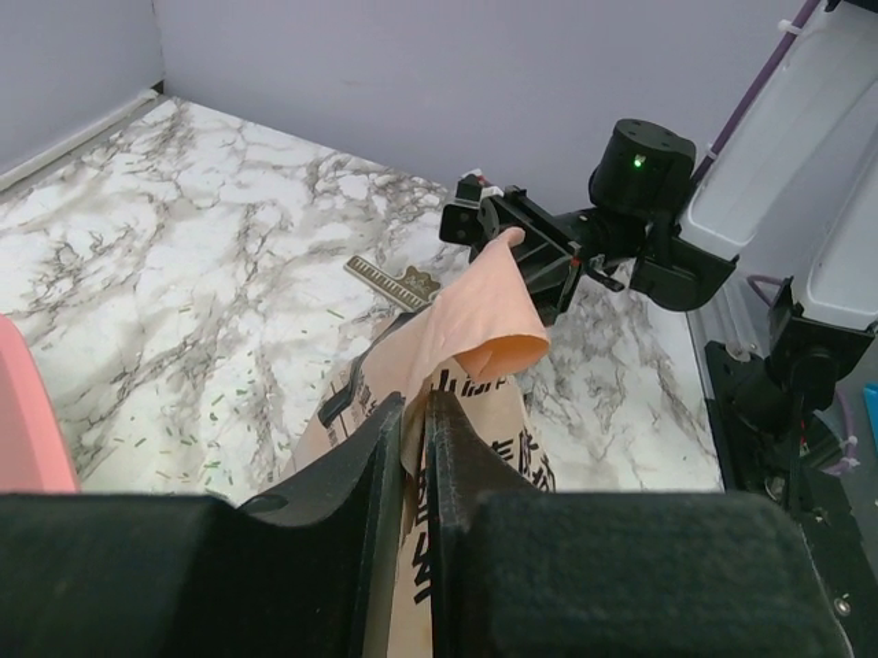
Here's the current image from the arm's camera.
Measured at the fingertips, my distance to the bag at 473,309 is 3 centimeters.
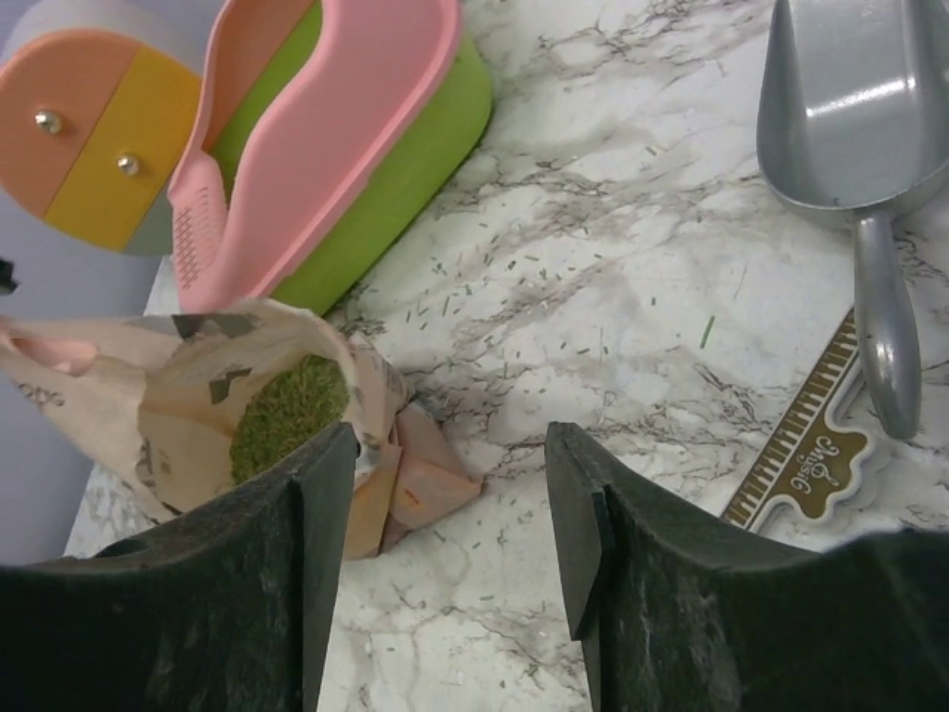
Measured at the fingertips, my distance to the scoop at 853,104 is 28 centimeters.
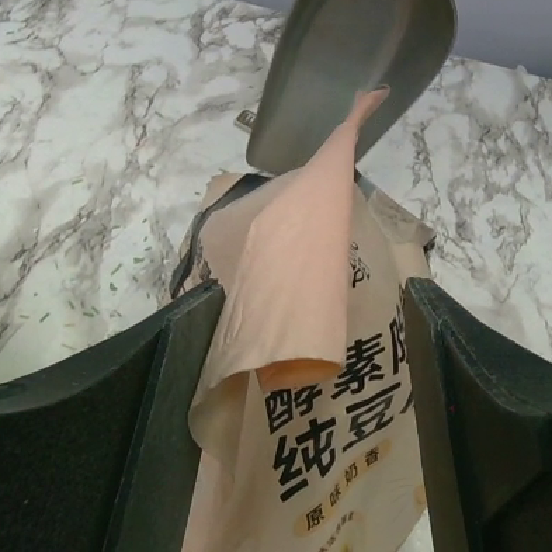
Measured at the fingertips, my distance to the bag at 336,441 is 8 centimeters.
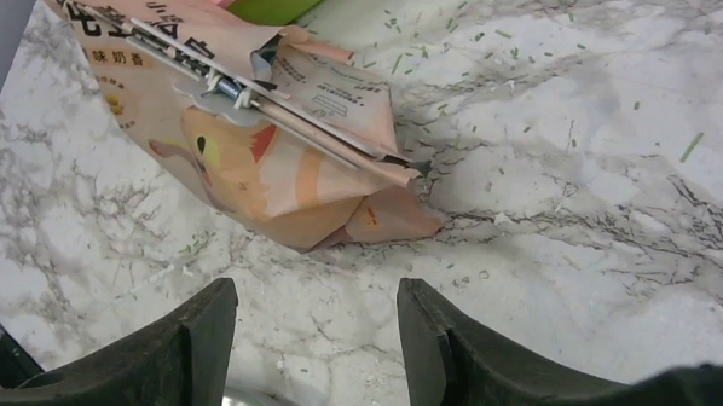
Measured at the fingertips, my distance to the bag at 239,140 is 15 centimeters.
